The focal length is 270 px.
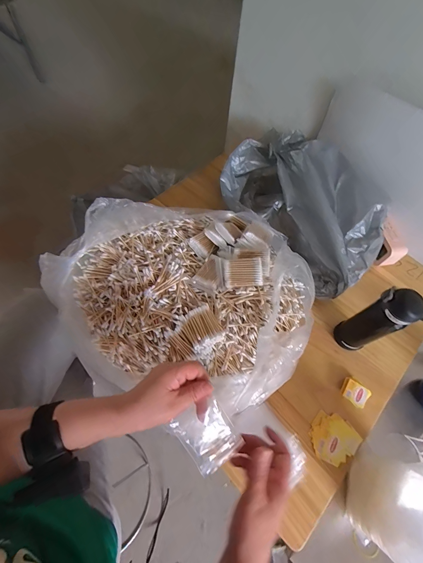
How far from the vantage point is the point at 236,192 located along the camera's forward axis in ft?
2.469

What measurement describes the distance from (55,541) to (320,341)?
22.26 inches

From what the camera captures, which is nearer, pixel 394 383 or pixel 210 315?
pixel 210 315

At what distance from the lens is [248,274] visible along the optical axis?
1.712 feet

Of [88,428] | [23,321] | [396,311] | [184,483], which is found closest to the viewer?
[88,428]

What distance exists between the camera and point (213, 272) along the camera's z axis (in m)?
0.552

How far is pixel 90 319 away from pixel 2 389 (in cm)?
21.1

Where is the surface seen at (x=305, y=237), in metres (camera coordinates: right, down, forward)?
(0.230, -0.109, 0.657)

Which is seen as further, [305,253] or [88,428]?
[305,253]

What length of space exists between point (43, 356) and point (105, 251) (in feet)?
0.798

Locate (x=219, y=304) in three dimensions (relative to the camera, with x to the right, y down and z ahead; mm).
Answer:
(16, 45, 525)

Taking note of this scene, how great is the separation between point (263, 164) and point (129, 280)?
1.737 ft

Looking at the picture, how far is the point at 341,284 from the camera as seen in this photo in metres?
0.594

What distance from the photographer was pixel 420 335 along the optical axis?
0.630m

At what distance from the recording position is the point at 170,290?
20.98 inches

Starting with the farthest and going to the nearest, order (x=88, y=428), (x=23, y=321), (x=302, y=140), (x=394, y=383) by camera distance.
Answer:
(x=302, y=140) → (x=394, y=383) → (x=23, y=321) → (x=88, y=428)

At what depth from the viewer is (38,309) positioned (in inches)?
20.68

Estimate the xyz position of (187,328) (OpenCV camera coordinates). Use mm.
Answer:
(-44, 87, 493)

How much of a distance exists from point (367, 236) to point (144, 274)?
1.686 ft

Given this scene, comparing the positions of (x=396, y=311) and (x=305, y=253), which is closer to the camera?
(x=396, y=311)

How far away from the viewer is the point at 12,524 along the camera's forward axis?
0.322 m

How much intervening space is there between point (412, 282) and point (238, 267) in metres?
0.518

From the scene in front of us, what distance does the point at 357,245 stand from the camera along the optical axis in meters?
0.626
